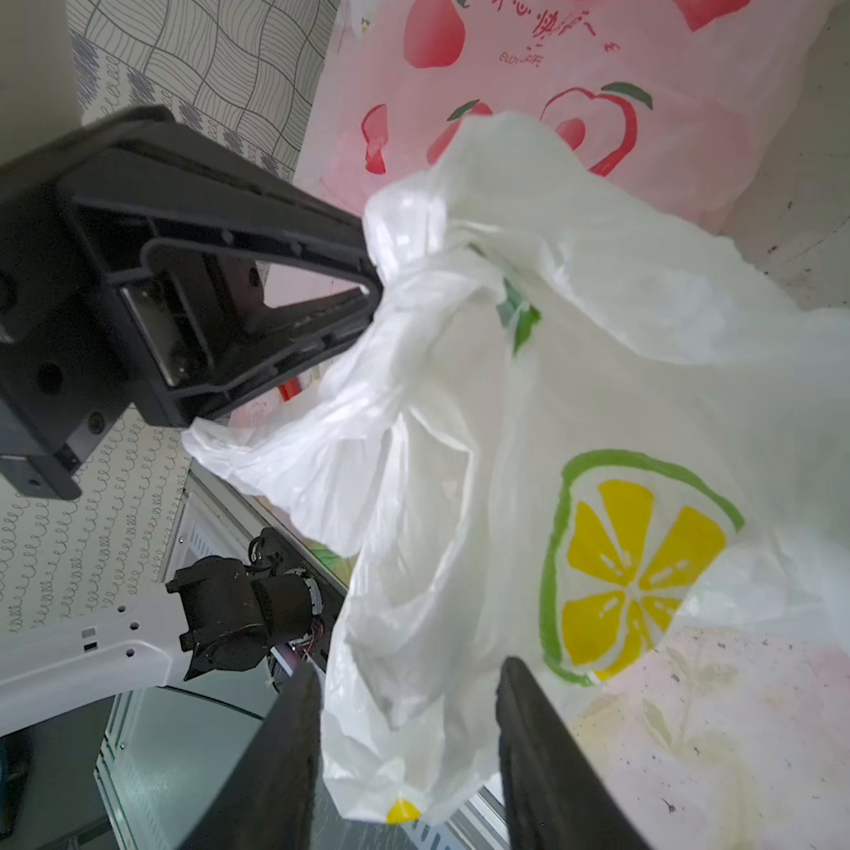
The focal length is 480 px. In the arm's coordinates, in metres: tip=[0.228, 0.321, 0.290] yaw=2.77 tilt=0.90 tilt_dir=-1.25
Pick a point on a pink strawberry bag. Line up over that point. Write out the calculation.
Pink strawberry bag: pixel (666, 83)
Where the gripper would land: (672, 567)
Error right in the image: about 0.035 m
Error up in the image: about 0.243 m
Image right, in the arm's axes = (cos(yaw), sin(yaw)) = (cos(2.77), sin(2.77)) = (-0.932, 0.363)
Image up, in the arm's axes = (-sin(yaw), cos(yaw)) = (-0.363, -0.932)
Move = error right * image right + error up * image up = 0.035 * (-0.932, 0.363) + 0.243 * (-0.363, -0.932) = (-0.121, -0.214) m
New position = tip + move = (0.228, 0.321) + (-0.121, -0.214) = (0.107, 0.107) m
Distance to move = sqrt((-0.121)^2 + (-0.214)^2) = 0.246 m
Lined up already (within 0.02 m)? 0.246 >= 0.02, so no
